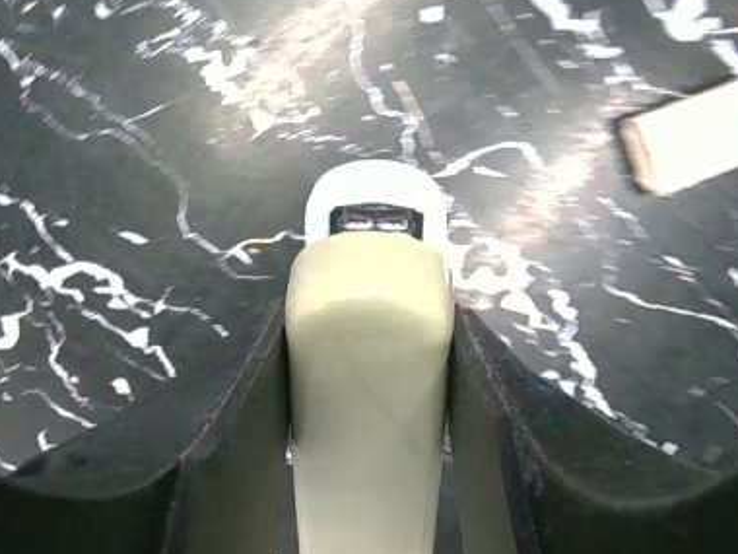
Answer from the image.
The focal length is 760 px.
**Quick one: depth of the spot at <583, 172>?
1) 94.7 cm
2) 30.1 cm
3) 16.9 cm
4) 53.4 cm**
2)

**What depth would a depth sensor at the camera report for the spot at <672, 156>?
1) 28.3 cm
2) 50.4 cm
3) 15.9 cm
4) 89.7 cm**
1)

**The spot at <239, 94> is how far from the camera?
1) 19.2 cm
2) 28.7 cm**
2)

